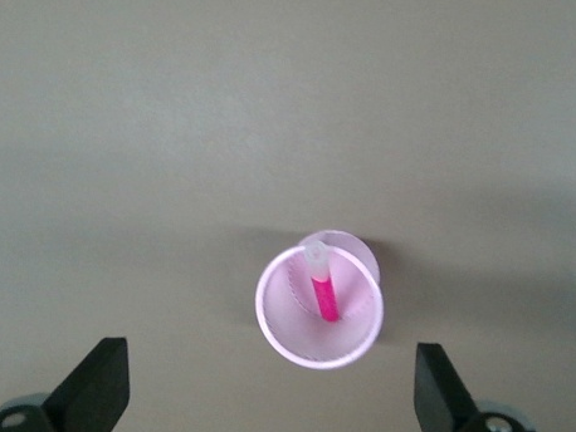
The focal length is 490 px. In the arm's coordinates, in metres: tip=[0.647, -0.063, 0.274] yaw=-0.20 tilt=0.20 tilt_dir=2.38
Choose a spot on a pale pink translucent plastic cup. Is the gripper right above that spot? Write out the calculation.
Pale pink translucent plastic cup: at (315, 343)
Going straight down, the gripper lands at: (345, 262)
Error right in the picture ≈ -0.020 m
Error up in the picture ≈ -0.057 m
Picture right, in the arm's axes = (cos(yaw), sin(yaw)) = (cos(-0.20), sin(-0.20)) = (0.980, -0.199)
Picture up, in the arm's axes = (-sin(yaw), cos(yaw)) = (0.199, 0.980)
Move = error right * picture right + error up * picture up = -0.020 * (0.980, -0.199) + (-0.057) * (0.199, 0.980) = (-0.031, -0.052) m
Goal = tip + move = (0.647, -0.063) + (-0.031, -0.052) = (0.616, -0.115) m
Distance to move = sqrt((-0.031)^2 + (-0.052)^2) = 0.061 m
Lined up (within 0.02 m)? 0.061 >= 0.02, so no
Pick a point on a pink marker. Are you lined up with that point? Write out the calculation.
Pink marker: at (315, 250)
Going straight down, the gripper lands at: (345, 262)
Error right in the picture ≈ -0.010 m
Error up in the picture ≈ 0.021 m
Picture right, in the arm's axes = (cos(yaw), sin(yaw)) = (cos(-0.20), sin(-0.20)) = (0.980, -0.199)
Picture up, in the arm's axes = (-sin(yaw), cos(yaw)) = (0.199, 0.980)
Move = error right * picture right + error up * picture up = -0.010 * (0.980, -0.199) + 0.021 * (0.199, 0.980) = (-0.006, 0.023) m
Goal = tip + move = (0.647, -0.063) + (-0.006, 0.023) = (0.641, -0.040) m
Distance to move = sqrt((-0.006)^2 + 0.023^2) = 0.024 m
Lined up (within 0.02 m)? 0.024 >= 0.02, so no
